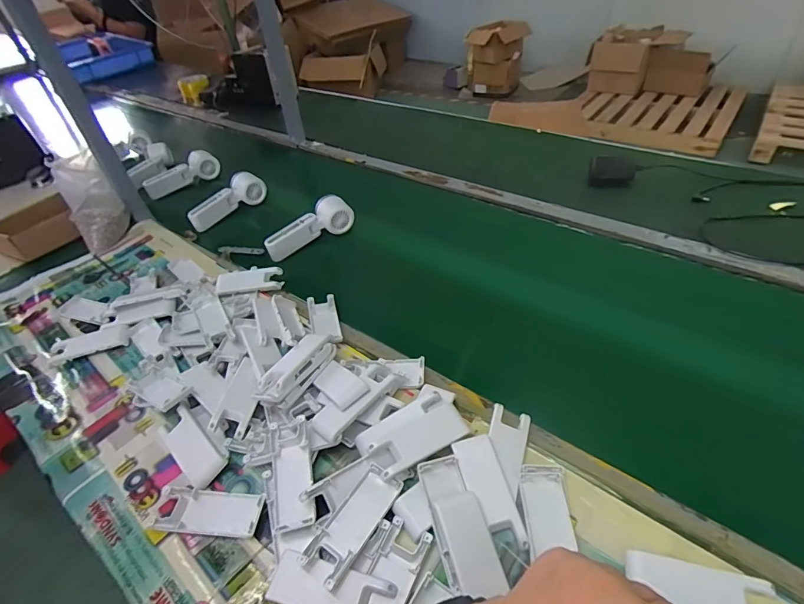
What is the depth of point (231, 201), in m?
0.854
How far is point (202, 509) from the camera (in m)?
0.410
